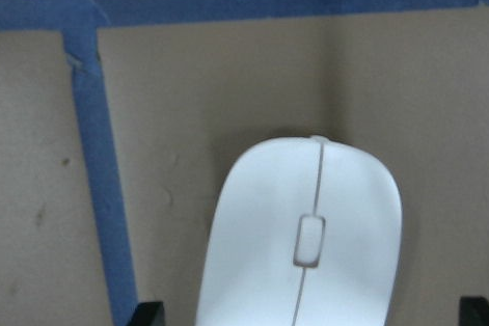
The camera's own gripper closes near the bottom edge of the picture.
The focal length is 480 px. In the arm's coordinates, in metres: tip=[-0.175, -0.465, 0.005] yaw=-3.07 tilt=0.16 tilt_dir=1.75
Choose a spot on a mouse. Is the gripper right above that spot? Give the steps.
Mouse: pixel (297, 271)
Where the gripper would land: (309, 313)
Gap right in the image ≈ -0.004 m
Gap up in the image ≈ 0.021 m
Image right, in the arm's axes = (cos(yaw), sin(yaw)) = (cos(-3.07), sin(-3.07)) = (-0.997, -0.072)
Image up, in the arm's axes = (-sin(yaw), cos(yaw)) = (0.072, -0.997)
Move = gap right · image right + gap up · image up = -0.004 · (-0.997, -0.072) + 0.021 · (0.072, -0.997) = (0.005, -0.021) m
Goal = tip + move = (-0.175, -0.465) + (0.005, -0.021) = (-0.170, -0.486) m
Distance to move = √(0.005² + (-0.021)²) = 0.022 m
Lined up (within 0.02 m)? 0.022 ≥ 0.02, so no
